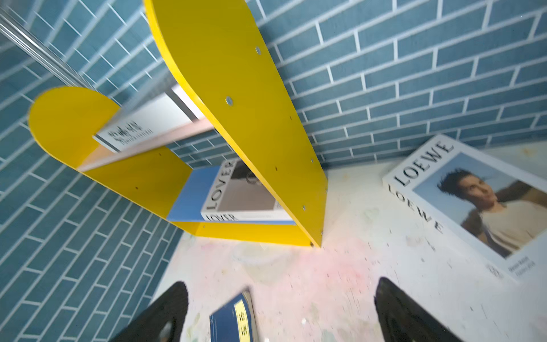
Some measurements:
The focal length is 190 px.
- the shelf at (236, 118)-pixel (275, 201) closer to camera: shelf at (236, 118)
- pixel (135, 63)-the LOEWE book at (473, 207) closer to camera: LOEWE book at (473, 207)
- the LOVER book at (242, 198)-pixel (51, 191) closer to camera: LOVER book at (242, 198)
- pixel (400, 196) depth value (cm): 46.9
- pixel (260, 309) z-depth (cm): 49.3
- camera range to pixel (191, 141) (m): 0.745
